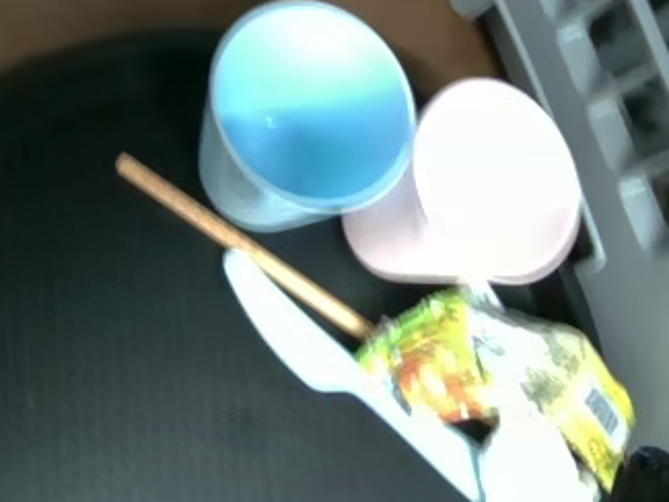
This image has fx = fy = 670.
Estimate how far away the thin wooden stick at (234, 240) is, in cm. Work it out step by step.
Real size ~ 13.6 cm
Edges: (118, 160), (368, 334)
Size in pixels = sqrt((368 - 118)**2 + (334 - 160)**2) = 305 px
Depth = focal length * real size / size in pixels = 670 * 13.6 / 305 = 29.9 cm
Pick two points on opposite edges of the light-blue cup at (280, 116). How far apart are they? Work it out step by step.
Real size ~ 7.7 cm
Edges: (204, 116), (414, 116)
Size in pixels = 414 - 204 = 210 px
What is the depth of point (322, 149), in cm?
28.1
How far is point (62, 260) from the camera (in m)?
0.277
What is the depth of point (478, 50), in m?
0.376
